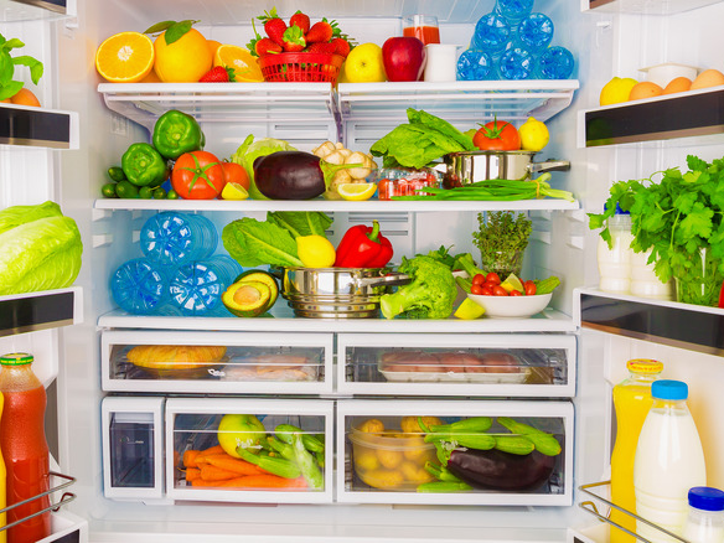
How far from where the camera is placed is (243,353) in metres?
2.22

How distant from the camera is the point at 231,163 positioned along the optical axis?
2318 millimetres

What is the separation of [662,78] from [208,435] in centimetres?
164

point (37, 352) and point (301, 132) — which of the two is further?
point (301, 132)

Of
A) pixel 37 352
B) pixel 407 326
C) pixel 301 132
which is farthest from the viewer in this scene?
pixel 301 132

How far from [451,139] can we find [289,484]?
1206 millimetres

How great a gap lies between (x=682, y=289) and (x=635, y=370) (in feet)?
0.96

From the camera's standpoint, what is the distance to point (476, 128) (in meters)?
2.64

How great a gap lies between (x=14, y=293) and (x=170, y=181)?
916mm

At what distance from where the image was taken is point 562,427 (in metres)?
2.15

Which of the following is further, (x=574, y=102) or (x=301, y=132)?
(x=301, y=132)

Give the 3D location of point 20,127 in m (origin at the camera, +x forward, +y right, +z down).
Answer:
(1.47, -0.74, -0.32)

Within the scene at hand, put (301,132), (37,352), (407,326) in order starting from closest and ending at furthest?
(37,352) → (407,326) → (301,132)

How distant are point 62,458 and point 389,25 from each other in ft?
6.19

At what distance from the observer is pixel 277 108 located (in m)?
2.40

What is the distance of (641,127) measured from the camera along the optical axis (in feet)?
4.95

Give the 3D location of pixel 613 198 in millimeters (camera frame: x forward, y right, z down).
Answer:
(1517, 536, -155)

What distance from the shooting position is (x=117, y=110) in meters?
2.24

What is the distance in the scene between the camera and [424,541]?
205 centimetres

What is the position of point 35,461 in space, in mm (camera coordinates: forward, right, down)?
(1632, -789, 460)

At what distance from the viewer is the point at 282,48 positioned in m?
2.18

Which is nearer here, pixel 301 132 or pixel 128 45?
pixel 128 45

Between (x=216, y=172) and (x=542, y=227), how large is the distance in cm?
118
